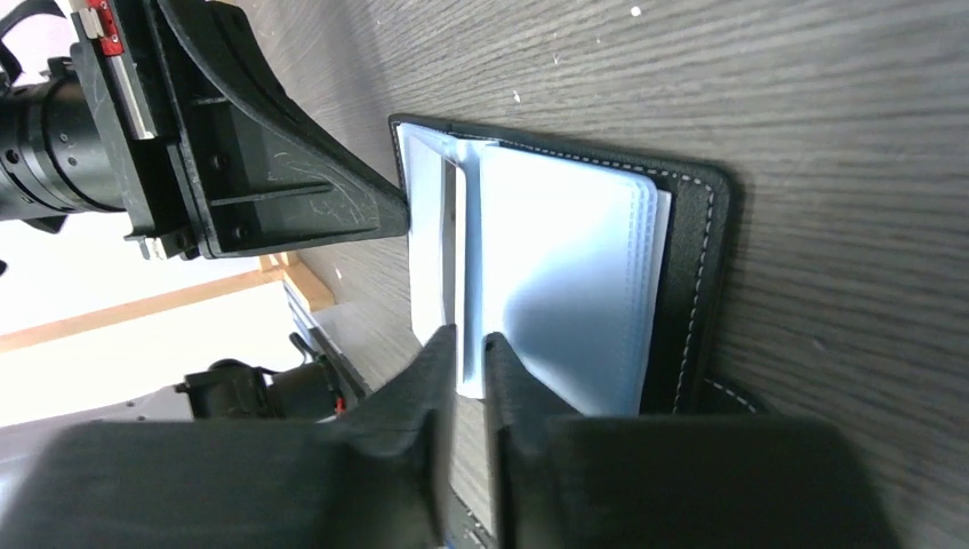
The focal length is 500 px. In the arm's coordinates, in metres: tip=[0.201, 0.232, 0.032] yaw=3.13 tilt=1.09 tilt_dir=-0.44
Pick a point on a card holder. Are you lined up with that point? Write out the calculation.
Card holder: at (688, 183)
Going straight down, the gripper lands at: (532, 319)
Gap right in the picture ≈ 0.050 m
Gap up in the picture ≈ 0.060 m
Picture right, in the arm's axes = (cos(yaw), sin(yaw)) = (cos(3.13), sin(3.13)) = (-1.000, 0.012)
Picture up, in the arm's axes = (-sin(yaw), cos(yaw)) = (-0.012, -1.000)
Move = gap right × picture right + gap up × picture up = 0.050 × (-1.000, 0.012) + 0.060 × (-0.012, -1.000) = (-0.051, -0.059) m
Goal = tip + move = (0.201, 0.232) + (-0.051, -0.059) = (0.150, 0.173) m
Distance to move = √((-0.051)² + (-0.059)²) = 0.078 m
Lined up (within 0.02 m)? 0.078 ≥ 0.02, so no
